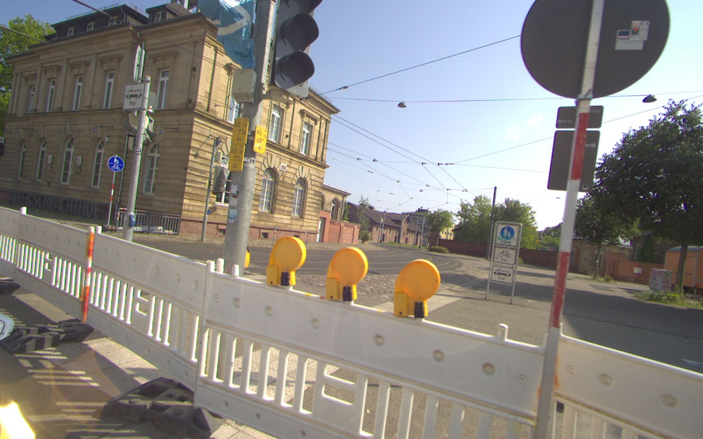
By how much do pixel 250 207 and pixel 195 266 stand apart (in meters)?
7.12

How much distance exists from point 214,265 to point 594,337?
343 inches

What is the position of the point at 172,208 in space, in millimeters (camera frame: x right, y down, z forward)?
(-8982, -989, 17939)

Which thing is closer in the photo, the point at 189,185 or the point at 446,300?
the point at 446,300

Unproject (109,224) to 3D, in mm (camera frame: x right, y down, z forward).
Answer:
(-11799, -237, 17513)

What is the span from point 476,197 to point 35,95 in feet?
185

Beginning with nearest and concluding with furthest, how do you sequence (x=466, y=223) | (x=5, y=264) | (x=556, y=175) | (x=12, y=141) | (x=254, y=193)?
(x=254, y=193), (x=556, y=175), (x=5, y=264), (x=12, y=141), (x=466, y=223)

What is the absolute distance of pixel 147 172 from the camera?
19.6m

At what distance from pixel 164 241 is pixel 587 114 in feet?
50.0

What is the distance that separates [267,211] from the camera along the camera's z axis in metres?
23.3

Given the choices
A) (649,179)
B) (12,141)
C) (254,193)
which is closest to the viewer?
(254,193)

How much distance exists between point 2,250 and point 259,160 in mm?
5069

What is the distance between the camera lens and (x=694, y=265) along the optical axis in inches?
812

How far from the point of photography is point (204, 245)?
1485cm

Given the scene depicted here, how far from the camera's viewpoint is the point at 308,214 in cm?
2696

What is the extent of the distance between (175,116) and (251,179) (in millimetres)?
18300

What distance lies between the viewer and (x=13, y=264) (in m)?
5.00

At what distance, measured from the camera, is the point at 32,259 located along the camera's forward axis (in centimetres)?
459

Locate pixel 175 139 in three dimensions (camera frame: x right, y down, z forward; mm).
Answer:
(-8949, -4337, 18157)

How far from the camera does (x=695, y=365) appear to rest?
5615mm

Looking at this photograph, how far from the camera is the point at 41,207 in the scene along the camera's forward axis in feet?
71.7

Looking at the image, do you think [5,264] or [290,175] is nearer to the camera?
[5,264]

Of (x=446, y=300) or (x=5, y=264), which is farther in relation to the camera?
(x=446, y=300)
